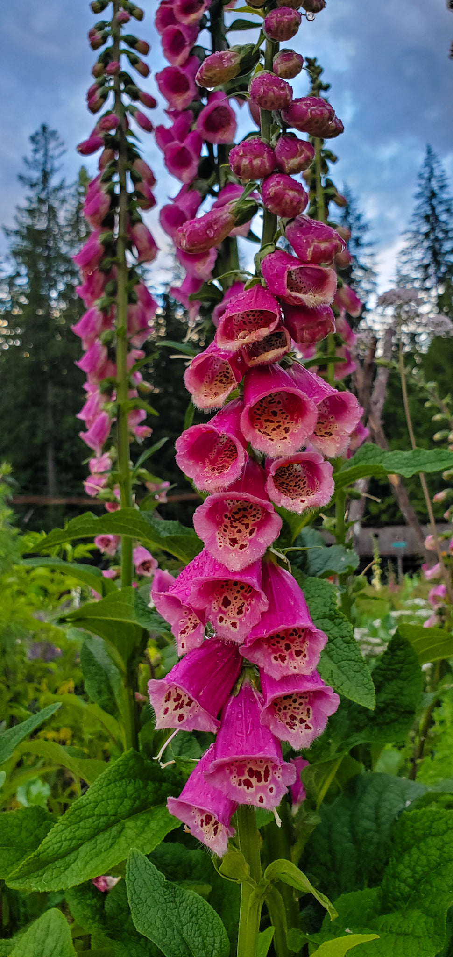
The green leaf at column 102, row 827 appears at a camera distance of 32.3 cm.
The scene depth at the point at column 274, row 693 is 27.1 cm.
The estimated distance from the green leaf at column 102, row 827 to the point at column 252, row 640 is 11.6 cm.
As far as I can tell, the point at column 218, row 594 is 28.0 cm from the camera.
The camera is separated from the point at column 312, row 120 by 29.9 cm.
